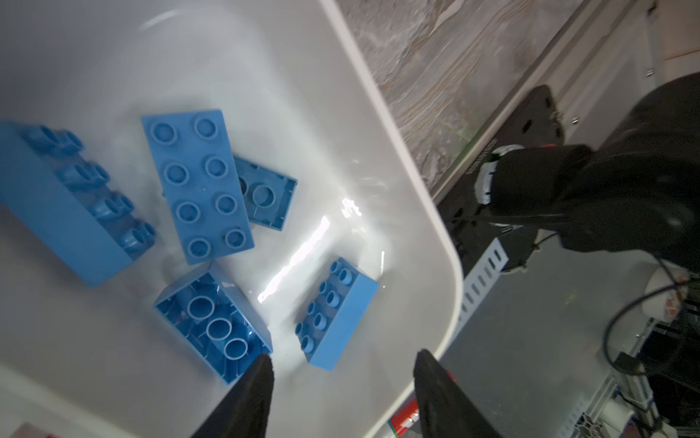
Of the two, the white tray located at <265, 57> and the surface at <427, 70>, the farther is the surface at <427, 70>.
The estimated depth of the surface at <190, 99> from the camera is 13 cm.
Depth comparison of the surface at <260, 323> and the surface at <163, 354>: the farther is the surface at <260, 323>.
Seen from the camera, the surface at <499, 72> lies at a depth of 22 cm.
